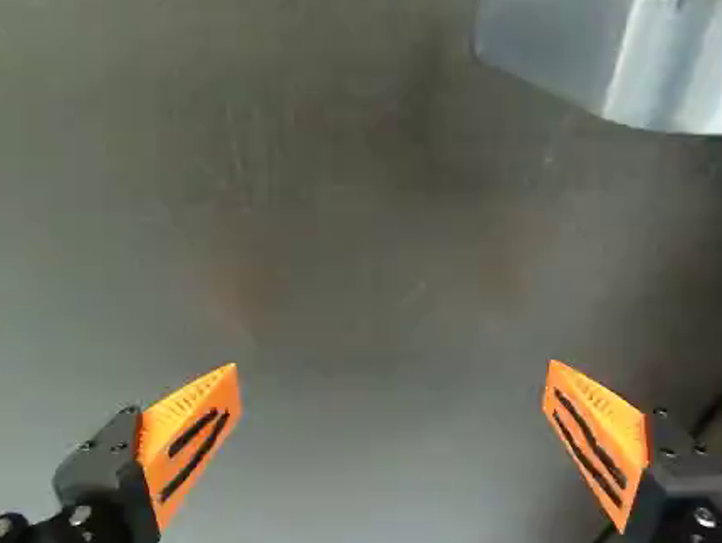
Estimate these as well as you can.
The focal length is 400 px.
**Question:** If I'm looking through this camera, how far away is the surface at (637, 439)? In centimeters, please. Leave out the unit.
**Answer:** 11.9

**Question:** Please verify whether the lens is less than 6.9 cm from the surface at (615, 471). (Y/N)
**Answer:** N

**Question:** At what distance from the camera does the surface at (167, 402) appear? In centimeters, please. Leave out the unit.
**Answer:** 15.0

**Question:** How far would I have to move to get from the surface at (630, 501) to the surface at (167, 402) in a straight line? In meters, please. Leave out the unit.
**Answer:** 0.158

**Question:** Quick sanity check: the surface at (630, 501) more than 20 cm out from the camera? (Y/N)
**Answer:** N

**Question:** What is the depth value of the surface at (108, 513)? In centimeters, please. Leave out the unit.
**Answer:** 10.9

